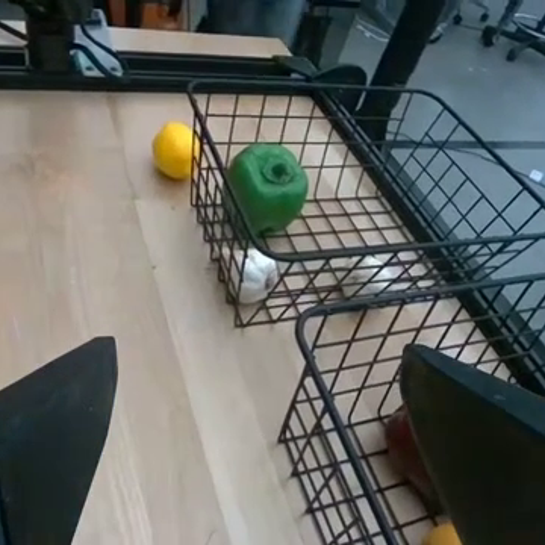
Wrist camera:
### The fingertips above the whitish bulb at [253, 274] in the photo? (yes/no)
No.

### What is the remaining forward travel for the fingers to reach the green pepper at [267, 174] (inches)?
14.3 in.

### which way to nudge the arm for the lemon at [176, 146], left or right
Left.

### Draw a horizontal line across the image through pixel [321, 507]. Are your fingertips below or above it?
Above.

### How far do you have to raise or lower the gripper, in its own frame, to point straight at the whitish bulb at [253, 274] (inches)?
Down by 3.5 in.

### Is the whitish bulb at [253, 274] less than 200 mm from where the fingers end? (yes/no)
No.

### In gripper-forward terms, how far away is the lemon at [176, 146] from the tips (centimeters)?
43.0 cm.

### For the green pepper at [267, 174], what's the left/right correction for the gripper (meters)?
Right by 0.034 m.

